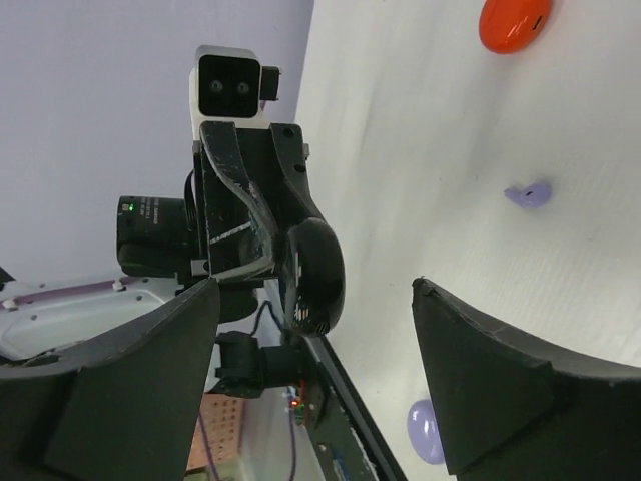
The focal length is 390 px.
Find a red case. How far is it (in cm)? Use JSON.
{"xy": [513, 22], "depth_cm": 25.0}
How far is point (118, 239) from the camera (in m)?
0.291
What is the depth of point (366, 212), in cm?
45.6
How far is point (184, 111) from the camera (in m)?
0.695
